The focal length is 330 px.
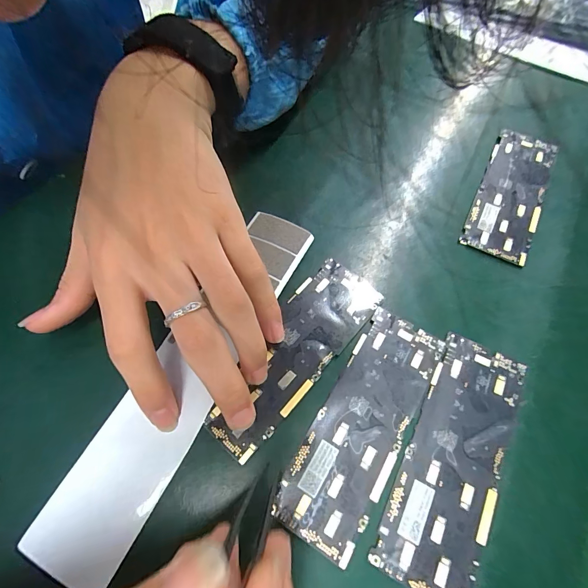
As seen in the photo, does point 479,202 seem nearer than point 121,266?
No

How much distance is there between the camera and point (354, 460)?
0.17m

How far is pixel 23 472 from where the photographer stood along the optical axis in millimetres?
164

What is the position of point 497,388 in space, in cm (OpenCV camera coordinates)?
(11.3, 5.2, 18.3)

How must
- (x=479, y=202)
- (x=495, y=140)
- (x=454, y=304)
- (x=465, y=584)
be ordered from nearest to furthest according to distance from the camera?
(x=465, y=584)
(x=454, y=304)
(x=479, y=202)
(x=495, y=140)

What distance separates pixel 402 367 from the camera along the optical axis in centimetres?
18.8

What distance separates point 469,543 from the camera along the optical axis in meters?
0.15

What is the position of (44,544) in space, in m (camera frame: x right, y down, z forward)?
(-0.114, 0.114, 0.150)

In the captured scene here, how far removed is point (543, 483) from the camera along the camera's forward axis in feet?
0.53

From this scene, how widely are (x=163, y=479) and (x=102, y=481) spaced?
3.0 cm

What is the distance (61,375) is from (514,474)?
9.62 inches

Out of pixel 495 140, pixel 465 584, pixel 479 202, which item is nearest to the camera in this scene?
pixel 465 584

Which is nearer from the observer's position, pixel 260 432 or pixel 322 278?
pixel 260 432

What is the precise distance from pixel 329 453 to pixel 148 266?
0.13 meters

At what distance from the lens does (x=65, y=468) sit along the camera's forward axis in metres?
0.17

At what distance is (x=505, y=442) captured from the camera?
0.558 ft

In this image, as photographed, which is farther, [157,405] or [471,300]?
[471,300]

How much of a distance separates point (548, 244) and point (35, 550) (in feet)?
1.10

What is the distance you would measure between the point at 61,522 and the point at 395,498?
160mm

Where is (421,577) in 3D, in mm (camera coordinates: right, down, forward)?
(57, 127, 147)

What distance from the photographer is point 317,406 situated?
0.18 m

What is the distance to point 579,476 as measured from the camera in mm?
164

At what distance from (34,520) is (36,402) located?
5.6cm
